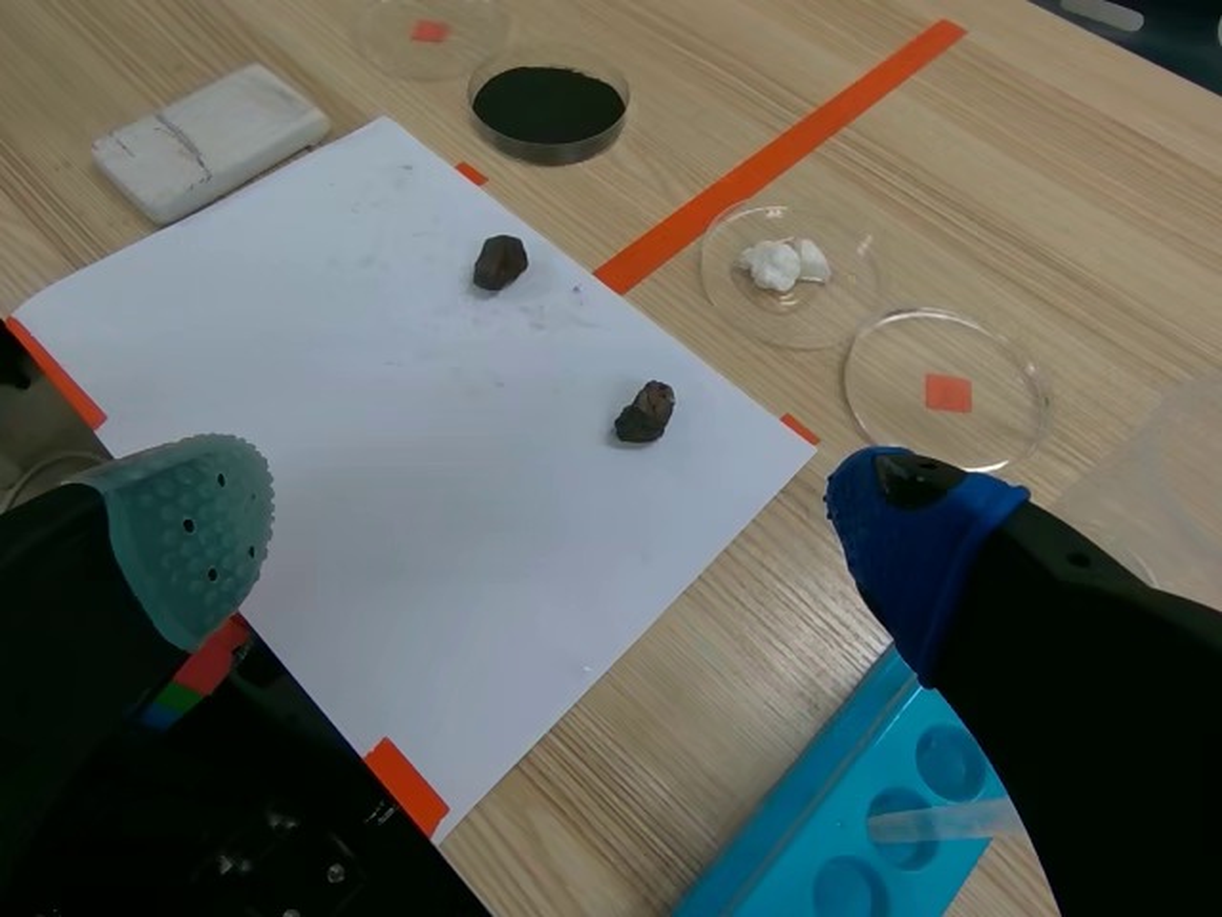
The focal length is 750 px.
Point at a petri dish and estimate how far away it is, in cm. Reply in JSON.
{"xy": [944, 386], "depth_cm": 34.5}
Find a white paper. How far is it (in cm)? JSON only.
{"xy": [478, 549], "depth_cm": 29.5}
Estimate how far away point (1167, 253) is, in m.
0.395
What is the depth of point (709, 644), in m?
0.282
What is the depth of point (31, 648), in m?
0.073
